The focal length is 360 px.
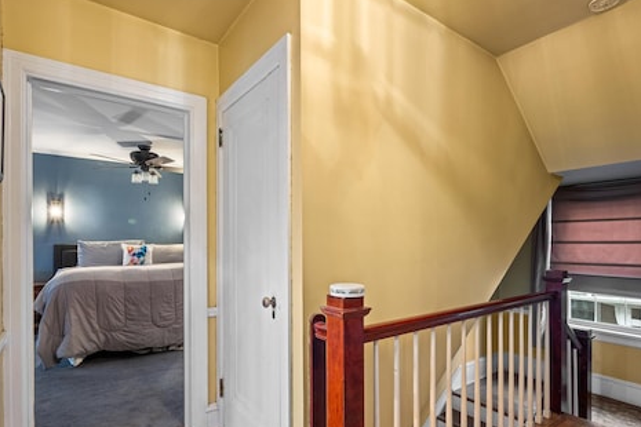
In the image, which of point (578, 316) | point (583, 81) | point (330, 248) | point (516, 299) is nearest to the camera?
point (330, 248)

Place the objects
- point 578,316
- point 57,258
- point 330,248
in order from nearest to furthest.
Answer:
point 330,248 → point 578,316 → point 57,258

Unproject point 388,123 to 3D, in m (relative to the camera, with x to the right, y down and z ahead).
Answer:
(0.36, -0.47, 1.99)

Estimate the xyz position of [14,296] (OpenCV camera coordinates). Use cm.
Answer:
(-148, 41, 171)

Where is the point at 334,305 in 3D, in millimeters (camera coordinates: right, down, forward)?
(51, 346, 1324)

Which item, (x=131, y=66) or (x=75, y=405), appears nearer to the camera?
(x=131, y=66)

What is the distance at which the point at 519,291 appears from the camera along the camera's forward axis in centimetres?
464

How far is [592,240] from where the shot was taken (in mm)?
4144

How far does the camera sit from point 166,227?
666 centimetres

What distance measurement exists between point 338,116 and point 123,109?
277cm

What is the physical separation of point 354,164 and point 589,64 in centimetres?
182

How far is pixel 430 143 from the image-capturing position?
223 cm

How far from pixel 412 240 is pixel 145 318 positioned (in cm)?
316

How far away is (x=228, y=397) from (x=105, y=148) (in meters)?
4.42

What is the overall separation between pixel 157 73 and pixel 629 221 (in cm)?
470

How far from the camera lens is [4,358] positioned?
1632 millimetres

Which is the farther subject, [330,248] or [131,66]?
[131,66]

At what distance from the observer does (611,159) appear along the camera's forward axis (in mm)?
2850

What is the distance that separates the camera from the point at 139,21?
2.19 m

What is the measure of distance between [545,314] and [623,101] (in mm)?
1509

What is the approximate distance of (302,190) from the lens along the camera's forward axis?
1.60m

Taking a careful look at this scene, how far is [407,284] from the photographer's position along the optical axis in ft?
6.66

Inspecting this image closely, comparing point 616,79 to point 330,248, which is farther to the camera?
point 616,79
